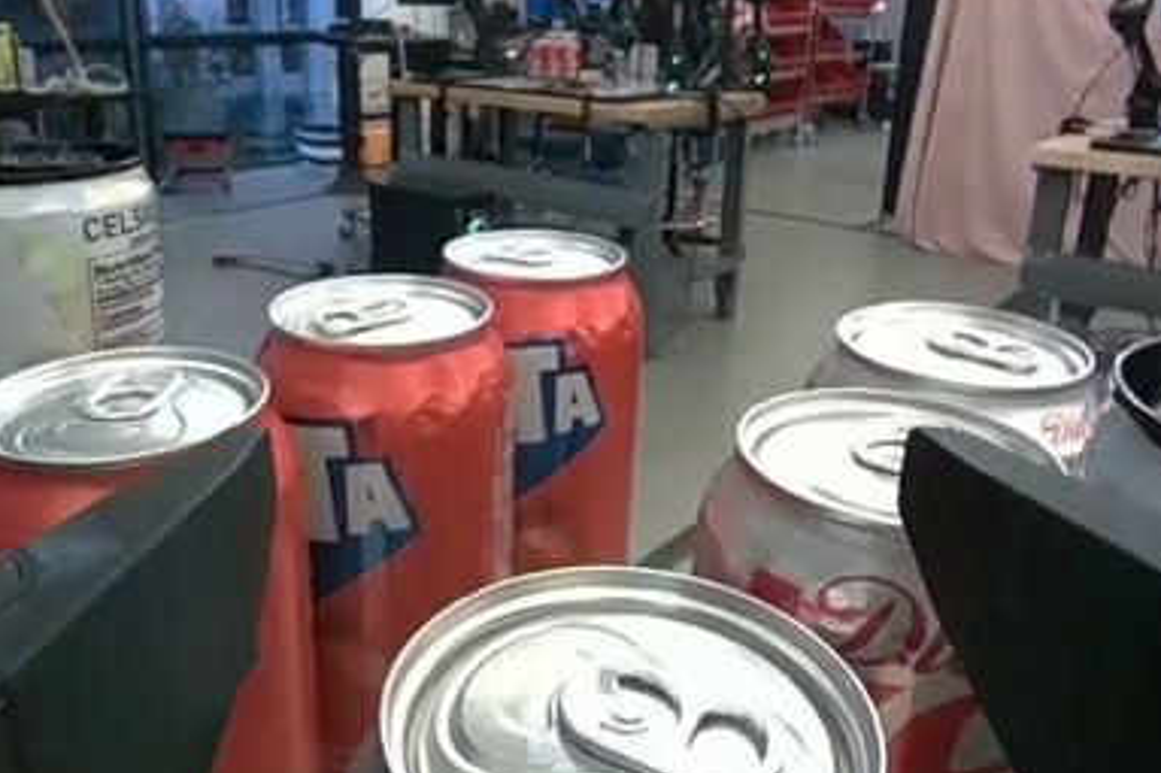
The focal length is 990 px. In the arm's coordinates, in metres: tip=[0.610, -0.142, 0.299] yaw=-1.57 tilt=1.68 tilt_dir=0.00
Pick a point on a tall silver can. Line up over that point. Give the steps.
Tall silver can: pixel (625, 722)
Where the gripper would land: (616, 651)
Gap right in the picture ~ -0.001 m
Gap up in the picture ~ -0.013 m
Picture right, in the arm's axes = (cos(yaw), sin(yaw)) = (cos(-1.57), sin(-1.57)) = (0.001, -1.000)
Picture up, in the arm's axes = (-sin(yaw), cos(yaw)) = (1.000, 0.001)
Move = gap right * picture right + gap up * picture up = -0.001 * (0.001, -1.000) + (-0.013) * (1.000, 0.001) = (-0.013, 0.001) m
New position = tip + move = (0.610, -0.142) + (-0.013, 0.001) = (0.597, -0.141) m
Length of the move = sqrt((-0.013)**2 + 0.001**2) = 0.013 m
Lined up before moving (within 0.02 m)? 0.013 < 0.02, so yes
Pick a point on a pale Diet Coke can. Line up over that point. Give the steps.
Pale Diet Coke can: pixel (801, 532)
Where the gripper would land: (616, 651)
Gap right in the picture ~ 0.031 m
Gap up in the picture ~ 0.037 m
Picture right, in the arm's axes = (cos(yaw), sin(yaw)) = (cos(-1.57), sin(-1.57)) = (0.001, -1.000)
Picture up, in the arm's axes = (-sin(yaw), cos(yaw)) = (1.000, 0.001)
Move = gap right * picture right + gap up * picture up = 0.031 * (0.001, -1.000) + 0.037 * (1.000, 0.001) = (0.037, -0.031) m
New position = tip + move = (0.610, -0.142) + (0.037, -0.031) = (0.647, -0.173) m
Length of the move = sqrt(0.037**2 + (-0.031)**2) = 0.048 m
Lined up before moving (within 0.02 m)? 0.048 >= 0.02, so no
